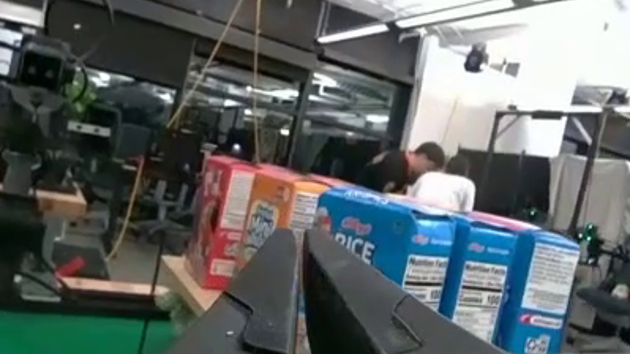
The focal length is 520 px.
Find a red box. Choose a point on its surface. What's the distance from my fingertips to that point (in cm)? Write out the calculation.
Where the fingertips would meet: at (310, 257), depth ≈ 10.9 cm
Red box: at (226, 179), depth ≈ 48.6 cm
Ahead = object depth − fingertip depth = 48.6 − 10.9 = 37.7 cm
Right of the fingertips ≈ -4.3 cm
Down from the fingertips ≈ -1.0 cm
Straight-line distance = √(ahead² + right² + down²) = √(37.7² + (-4.3)² + (-1.0)²) = 38.0 cm
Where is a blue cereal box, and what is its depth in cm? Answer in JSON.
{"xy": [395, 233], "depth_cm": 27.3}
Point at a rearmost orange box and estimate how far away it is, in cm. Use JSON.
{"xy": [292, 206], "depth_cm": 37.0}
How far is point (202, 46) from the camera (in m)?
4.172
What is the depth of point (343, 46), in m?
4.550
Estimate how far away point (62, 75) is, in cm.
56.6
